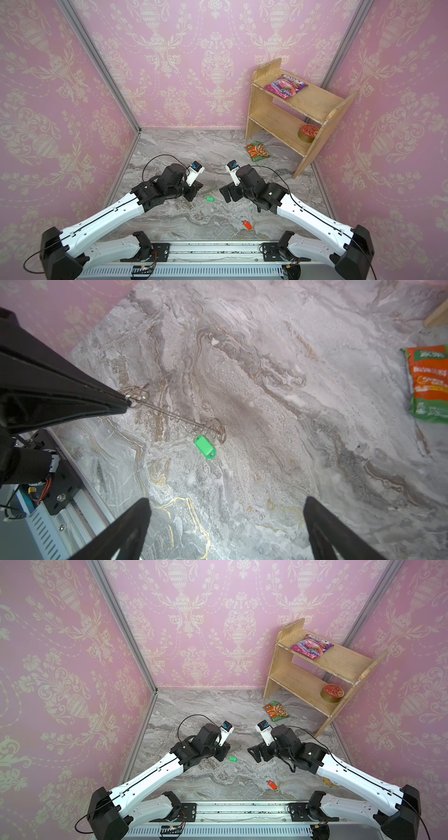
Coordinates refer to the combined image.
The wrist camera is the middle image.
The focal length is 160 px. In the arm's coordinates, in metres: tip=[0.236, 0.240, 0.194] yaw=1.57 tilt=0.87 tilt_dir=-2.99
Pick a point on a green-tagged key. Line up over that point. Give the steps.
Green-tagged key: pixel (205, 447)
Spot straight below the gripper: (243, 492)
Gap right in the image ~ -0.060 m
Gap up in the image ~ 0.068 m
Image right, in the arm's axes = (cos(yaw), sin(yaw)) = (cos(1.57), sin(1.57)) = (0.001, 1.000)
Image up, in the arm's axes = (-sin(yaw), cos(yaw)) = (-1.000, 0.001)
Move = gap right * image right + gap up * image up = -0.060 * (0.001, 1.000) + 0.068 * (-1.000, 0.001) = (-0.068, -0.060) m
Target = tip + move = (0.236, 0.240) + (-0.068, -0.060) = (0.168, 0.180) m
Length of the move = sqrt((-0.068)**2 + (-0.060)**2) = 0.091 m
Already lined up (within 0.02 m)? 0.091 >= 0.02, so no
